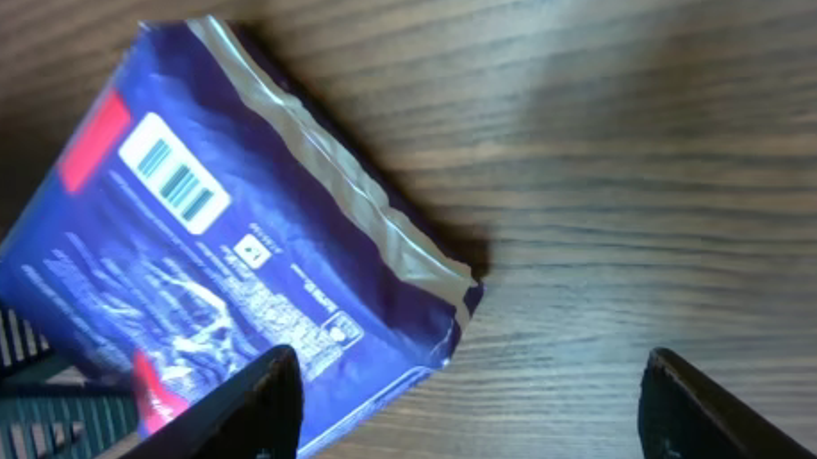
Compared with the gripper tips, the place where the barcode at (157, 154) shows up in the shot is higher.
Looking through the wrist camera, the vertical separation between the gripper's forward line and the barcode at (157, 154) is 8 millimeters up.
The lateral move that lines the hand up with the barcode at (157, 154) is 86 millimeters to the left.
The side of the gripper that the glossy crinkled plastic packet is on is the left.
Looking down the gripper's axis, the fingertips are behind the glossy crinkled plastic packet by 68 millimeters.
